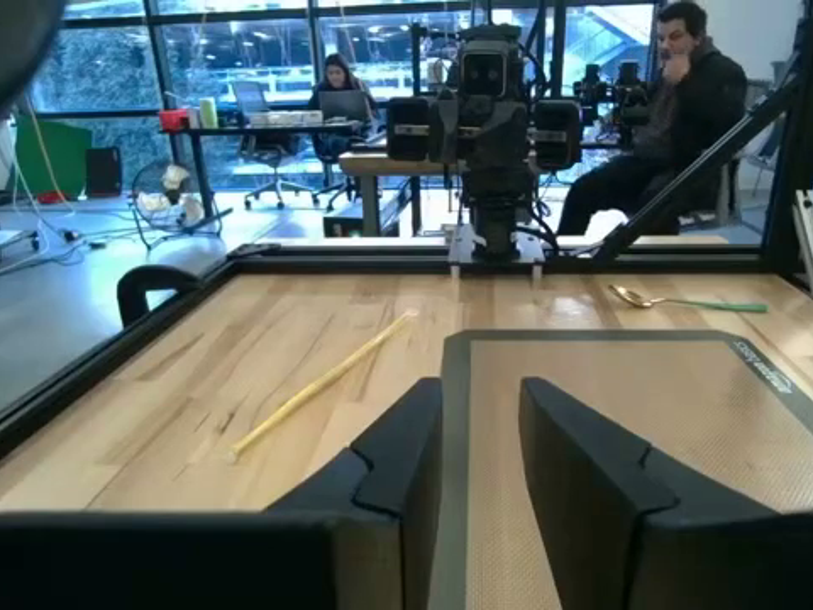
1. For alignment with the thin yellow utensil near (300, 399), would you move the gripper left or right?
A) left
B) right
A)
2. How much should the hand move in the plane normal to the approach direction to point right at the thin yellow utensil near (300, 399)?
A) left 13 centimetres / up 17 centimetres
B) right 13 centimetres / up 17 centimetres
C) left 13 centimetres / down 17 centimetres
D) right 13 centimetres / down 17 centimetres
C)
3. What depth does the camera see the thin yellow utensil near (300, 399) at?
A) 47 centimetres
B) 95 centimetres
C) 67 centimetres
A)
